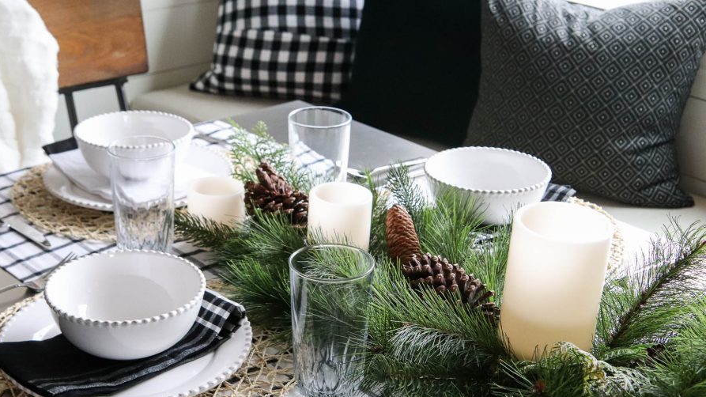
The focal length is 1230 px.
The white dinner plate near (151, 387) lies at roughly 1.34 m from the camera.
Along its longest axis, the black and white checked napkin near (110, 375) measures 0.26 m.
